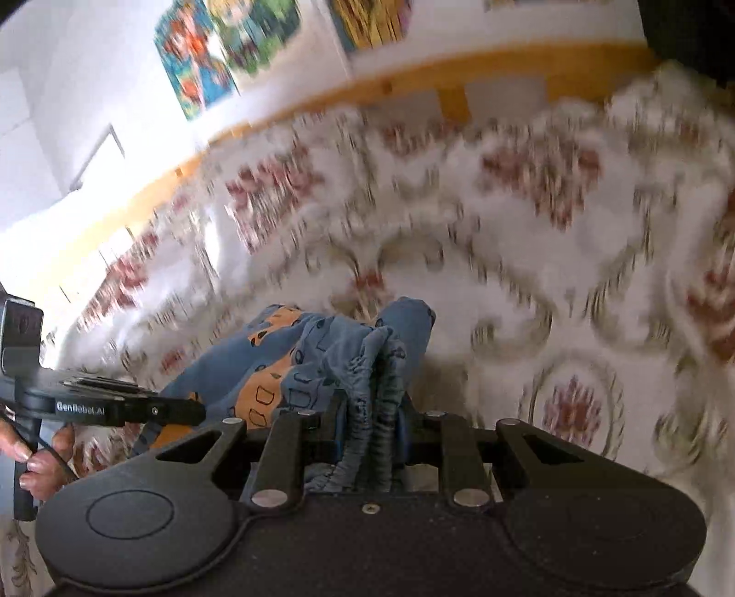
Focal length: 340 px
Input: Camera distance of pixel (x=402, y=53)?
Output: 51.0 centimetres.
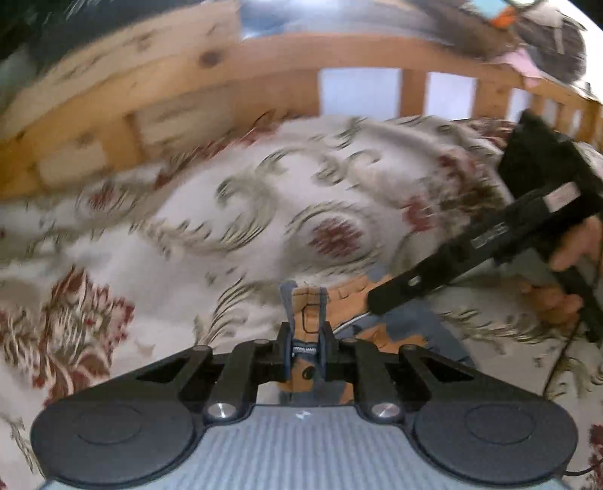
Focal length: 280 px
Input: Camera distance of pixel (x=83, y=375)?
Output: 17.4 centimetres.
